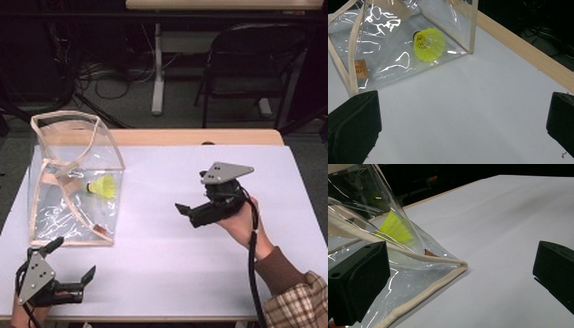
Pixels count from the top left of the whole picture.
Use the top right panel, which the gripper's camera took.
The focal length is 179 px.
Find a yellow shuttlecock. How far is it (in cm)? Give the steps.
Pixel: (429, 44)
Endpoints: (424, 29), (434, 60)
Apparent size = √((434 − 424)² + (60 − 29)²) = 33 px
True size ≈ 6.5 cm
Depth = focal length × true size / apparent size = 179 × 6.5 / 33 = 35.3 cm
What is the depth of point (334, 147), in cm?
5.6
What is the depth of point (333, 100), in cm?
27.7
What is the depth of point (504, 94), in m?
0.320
